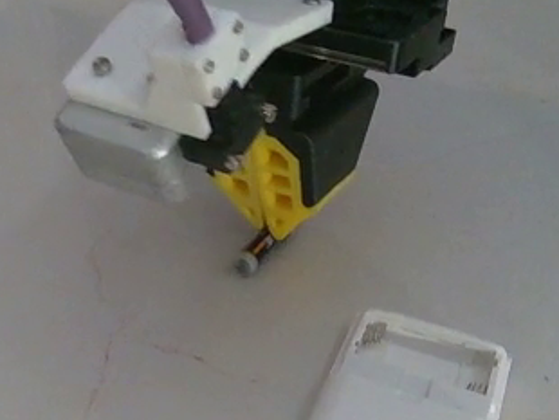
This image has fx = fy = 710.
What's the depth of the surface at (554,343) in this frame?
Roughly 27.8 cm.
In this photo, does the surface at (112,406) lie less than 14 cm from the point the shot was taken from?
Nope.
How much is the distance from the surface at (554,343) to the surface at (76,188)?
Roughly 22.1 cm.
